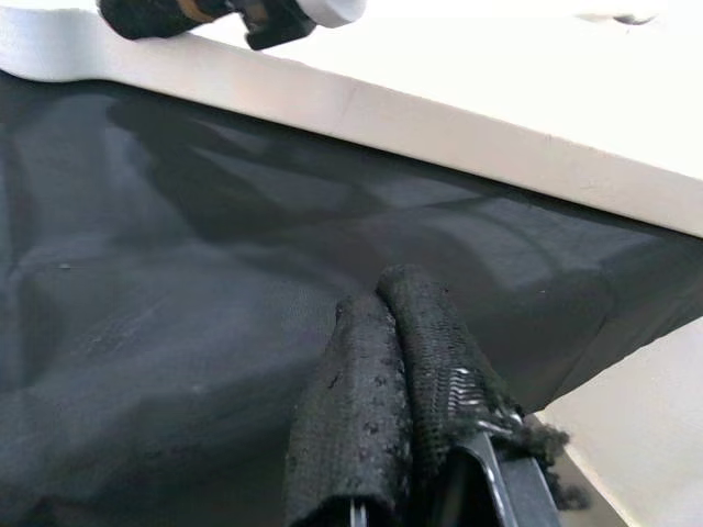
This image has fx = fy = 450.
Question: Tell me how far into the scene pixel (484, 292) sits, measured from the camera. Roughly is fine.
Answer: Pixel (484, 292) sits about 7 in away.

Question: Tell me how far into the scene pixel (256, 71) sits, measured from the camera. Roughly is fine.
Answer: Pixel (256, 71) sits about 9 in away.

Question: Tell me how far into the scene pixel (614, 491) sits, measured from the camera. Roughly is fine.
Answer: Pixel (614, 491) sits about 30 in away.

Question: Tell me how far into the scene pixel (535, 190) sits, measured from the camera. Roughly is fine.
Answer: Pixel (535, 190) sits about 10 in away.

